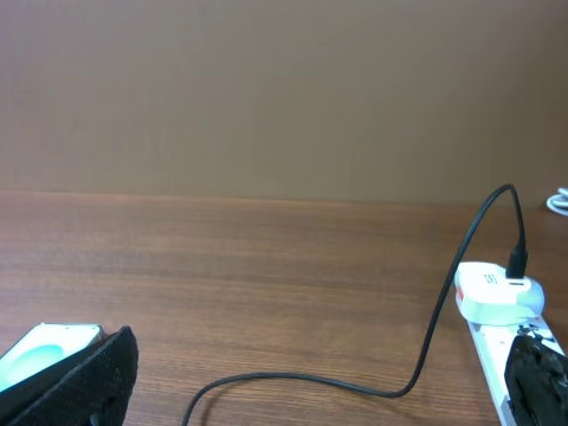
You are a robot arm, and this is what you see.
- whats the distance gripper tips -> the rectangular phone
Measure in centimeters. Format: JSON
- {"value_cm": 35.1}
